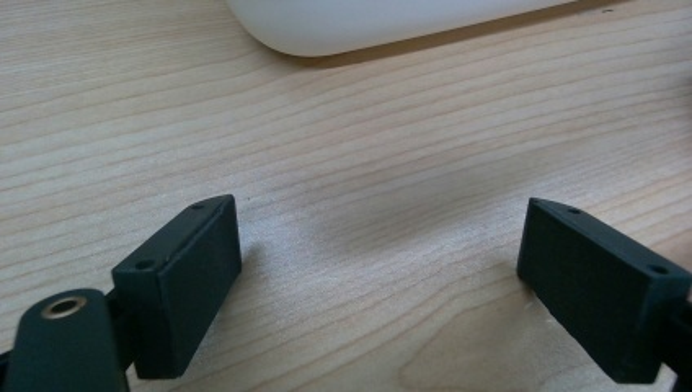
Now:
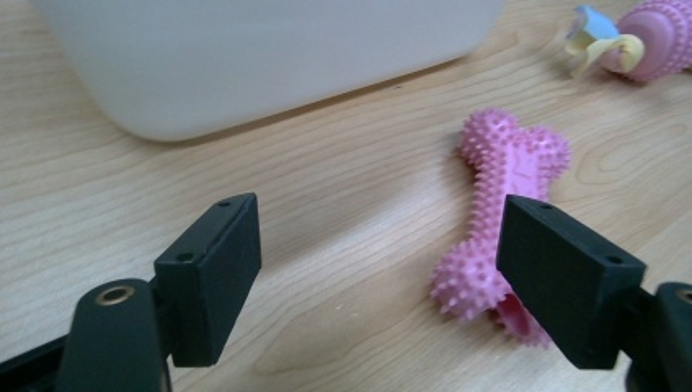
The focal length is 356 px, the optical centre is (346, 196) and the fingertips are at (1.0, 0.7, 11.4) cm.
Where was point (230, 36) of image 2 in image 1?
out of view
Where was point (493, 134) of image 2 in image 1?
out of view
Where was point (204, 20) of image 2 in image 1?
out of view
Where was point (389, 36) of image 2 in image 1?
out of view
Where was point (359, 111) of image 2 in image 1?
[551, 39]
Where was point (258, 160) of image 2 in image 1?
[412, 92]
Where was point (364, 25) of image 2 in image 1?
out of view
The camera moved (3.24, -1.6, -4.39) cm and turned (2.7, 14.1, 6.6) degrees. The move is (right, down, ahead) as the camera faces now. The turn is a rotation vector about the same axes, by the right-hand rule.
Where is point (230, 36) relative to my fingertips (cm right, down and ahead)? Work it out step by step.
Match in image 1: out of view, so can't triangulate
Depth by eye ≈ 13.7 cm
Right of the camera = (x - centre x) * depth / focal length = (230 - 346) * 13.7 / 356 = -4.5 cm
Down from the camera = (y - centre y) * depth / focal length = (36 - 196) * 13.7 / 356 = -6.2 cm
From the fingertips = (right, down, depth) - fingertips = (-4.5, -6.2, 13.7) - (1.0, 0.7, 11.4) = (-5.5, -6.9, 2.3) cm
Would closing now pinch that exact spot? no
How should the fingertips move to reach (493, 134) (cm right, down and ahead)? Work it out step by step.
Match in image 1: out of view, so can't triangulate
Depth by eye ≈ 18.0 cm
Right of the camera = (x - centre x) * depth / focal length = (493 - 346) * 18.0 / 356 = 7.4 cm
Down from the camera = (y - centre y) * depth / focal length = (134 - 196) * 18.0 / 356 = -3.1 cm
From the fingertips = (right, down, depth) - fingertips = (7.4, -3.1, 18.0) - (1.0, 0.7, 11.4) = (6.4, -3.8, 6.6) cm
Would closing now pinch that exact spot? no
